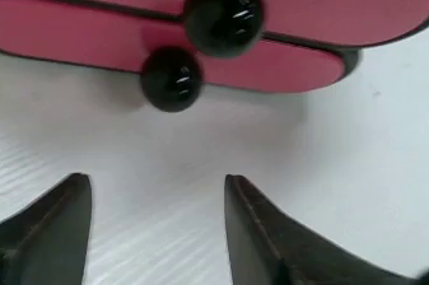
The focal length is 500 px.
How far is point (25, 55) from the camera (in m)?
0.23
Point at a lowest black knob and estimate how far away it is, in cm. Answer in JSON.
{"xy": [171, 79], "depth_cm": 21.7}
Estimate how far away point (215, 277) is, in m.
0.24
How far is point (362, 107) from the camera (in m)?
0.30
